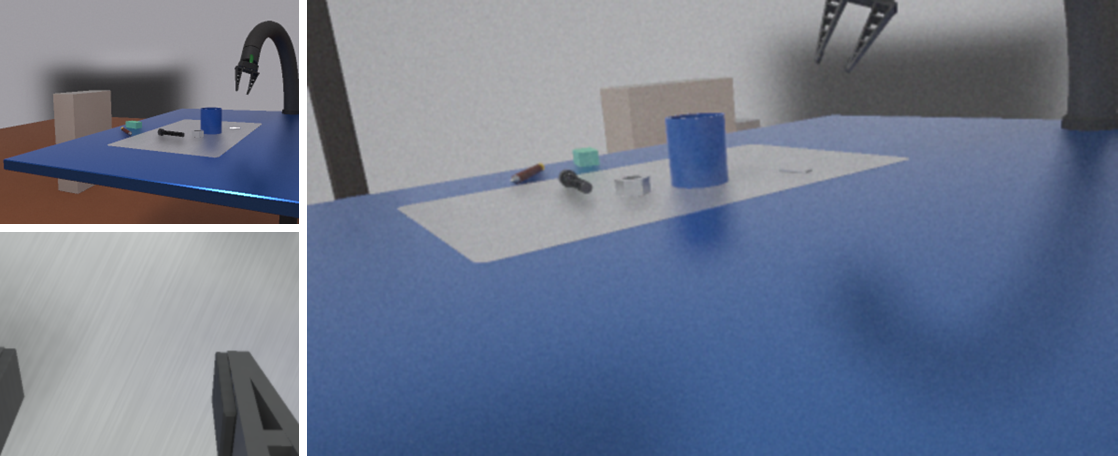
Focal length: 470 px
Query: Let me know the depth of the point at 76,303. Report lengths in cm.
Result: 22.5 centimetres
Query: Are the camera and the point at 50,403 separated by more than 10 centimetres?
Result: yes
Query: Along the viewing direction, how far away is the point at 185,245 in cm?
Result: 23.8 centimetres
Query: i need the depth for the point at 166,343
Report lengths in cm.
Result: 24.0 centimetres
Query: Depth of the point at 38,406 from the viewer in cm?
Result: 22.5 centimetres
